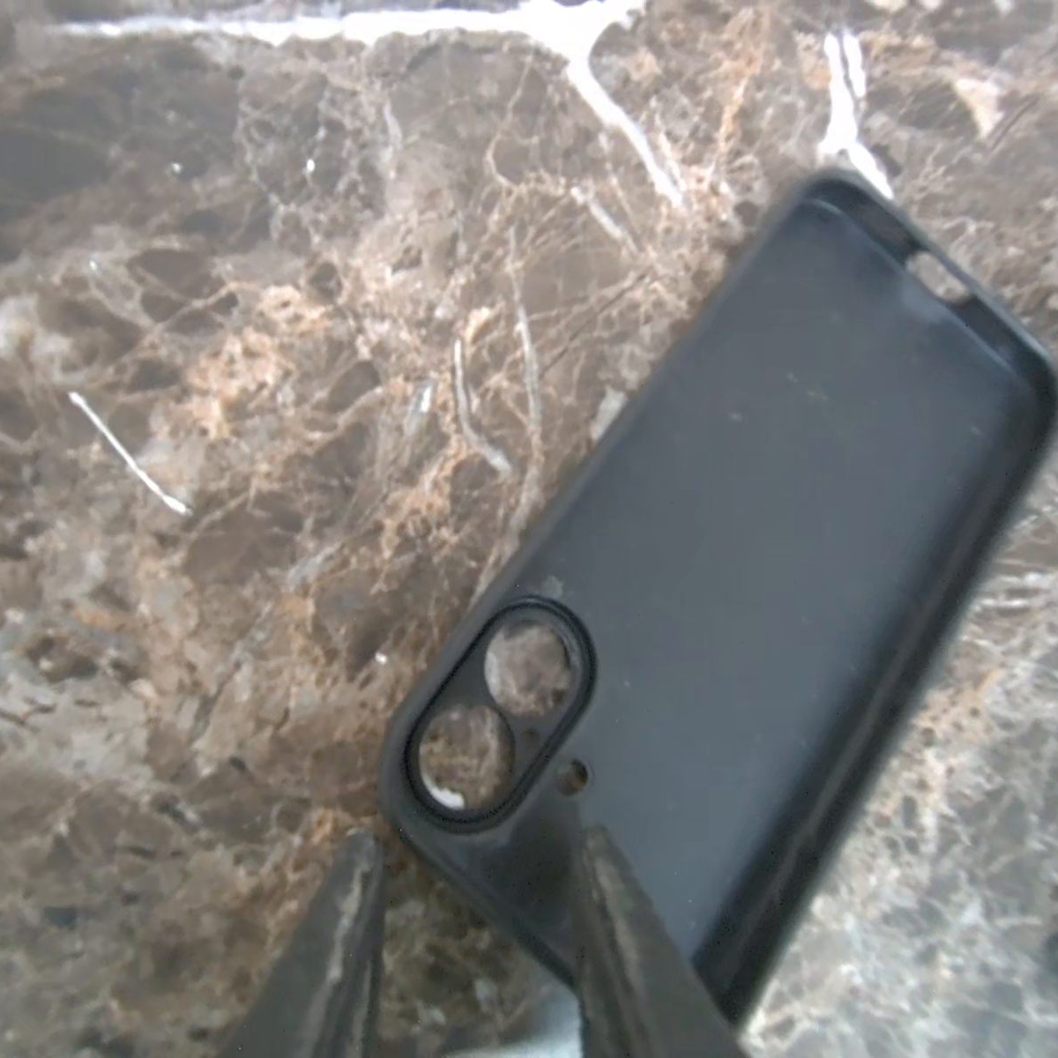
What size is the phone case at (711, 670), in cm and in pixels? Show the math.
Real size ≈ 15.5 cm
Edges: (518, 941), (983, 290)
Apparent size = √((983 − 518)² + (941 − 290)²) = 800 px
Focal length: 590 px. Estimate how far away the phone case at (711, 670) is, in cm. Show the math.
Depth = focal length × real size ÷ apparent size = 590 × 15.5 ÷ 800 = 11.4 cm
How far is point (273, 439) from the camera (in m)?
0.11
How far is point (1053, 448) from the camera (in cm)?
13.0
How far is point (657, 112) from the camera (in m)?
0.13
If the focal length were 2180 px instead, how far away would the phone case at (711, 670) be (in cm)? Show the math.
Depth = focal length × real size ÷ apparent size = 2180 × 15.5 ÷ 800 = 42.2 cm
